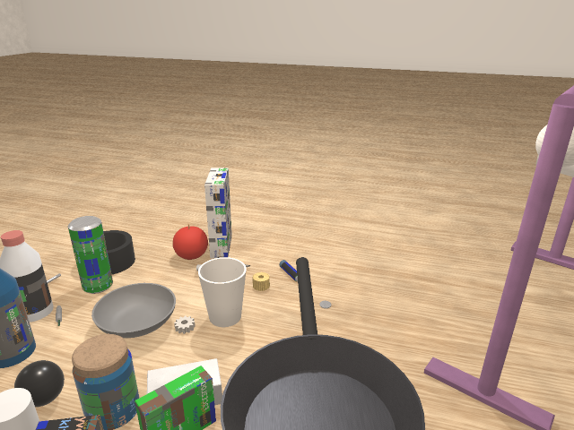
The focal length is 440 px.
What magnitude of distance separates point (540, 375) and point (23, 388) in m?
0.690

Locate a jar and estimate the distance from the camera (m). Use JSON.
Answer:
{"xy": [106, 380], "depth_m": 0.508}

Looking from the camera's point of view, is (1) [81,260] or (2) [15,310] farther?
(1) [81,260]

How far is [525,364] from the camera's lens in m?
0.652

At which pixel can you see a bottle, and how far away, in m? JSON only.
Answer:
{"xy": [26, 274], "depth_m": 0.694}

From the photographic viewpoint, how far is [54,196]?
118.6 cm

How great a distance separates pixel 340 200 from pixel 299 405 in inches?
26.82

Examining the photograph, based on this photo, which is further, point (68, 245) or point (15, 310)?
point (68, 245)

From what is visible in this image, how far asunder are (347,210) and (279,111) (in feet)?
3.668

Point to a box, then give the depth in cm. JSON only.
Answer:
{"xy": [179, 404], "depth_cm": 50.6}

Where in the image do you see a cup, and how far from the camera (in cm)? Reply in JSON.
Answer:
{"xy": [223, 294], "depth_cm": 68.1}

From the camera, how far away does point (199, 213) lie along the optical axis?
110.0 centimetres

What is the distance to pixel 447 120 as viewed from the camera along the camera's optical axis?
1.987 m

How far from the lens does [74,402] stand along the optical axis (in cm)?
58.3

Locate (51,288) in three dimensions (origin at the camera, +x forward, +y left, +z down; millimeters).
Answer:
(810, 429, 135)

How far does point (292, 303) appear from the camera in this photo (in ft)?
2.552

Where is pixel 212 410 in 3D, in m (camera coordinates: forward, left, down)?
(0.546, 0.092, 0.241)

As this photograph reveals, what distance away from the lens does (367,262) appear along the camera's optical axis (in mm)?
900

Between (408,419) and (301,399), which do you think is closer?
(408,419)

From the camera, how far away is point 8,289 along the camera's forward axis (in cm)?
60.7

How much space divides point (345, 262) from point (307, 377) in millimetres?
321
